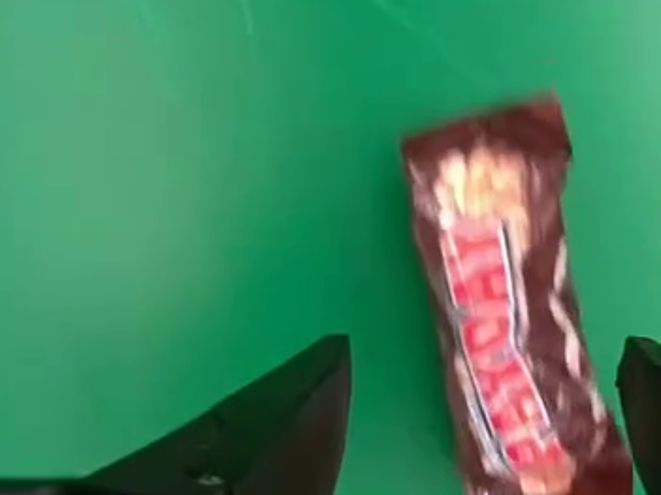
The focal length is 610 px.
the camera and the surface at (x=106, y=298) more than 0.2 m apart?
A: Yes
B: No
B: No
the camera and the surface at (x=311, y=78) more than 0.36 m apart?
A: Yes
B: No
B: No
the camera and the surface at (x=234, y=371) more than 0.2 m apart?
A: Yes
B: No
B: No
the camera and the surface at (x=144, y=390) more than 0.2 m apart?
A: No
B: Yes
A: No
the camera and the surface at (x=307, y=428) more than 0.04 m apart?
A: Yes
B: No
A: Yes
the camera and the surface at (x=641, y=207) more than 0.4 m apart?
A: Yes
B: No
B: No
